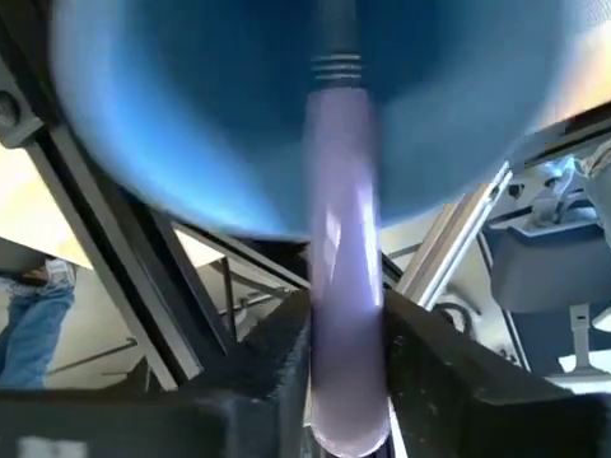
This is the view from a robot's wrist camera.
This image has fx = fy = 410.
depth of point (318,93): 3.7 inches
depth of point (321,107): 3.7 inches
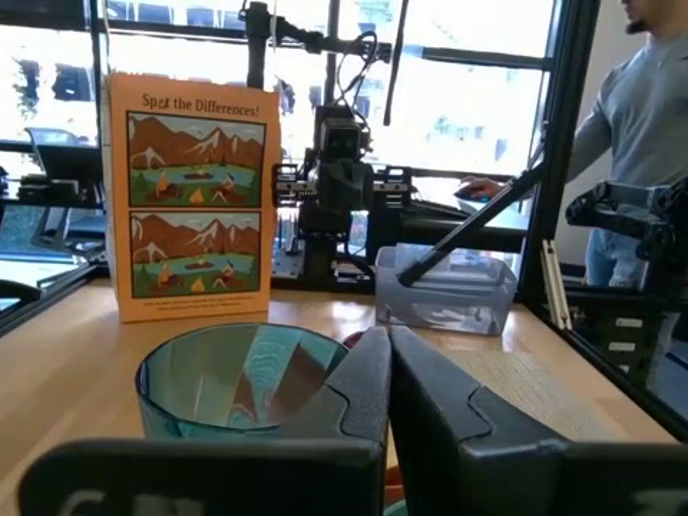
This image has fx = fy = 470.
depth of point (106,39): 126.4 inches
depth of point (562,135): 28.5 inches
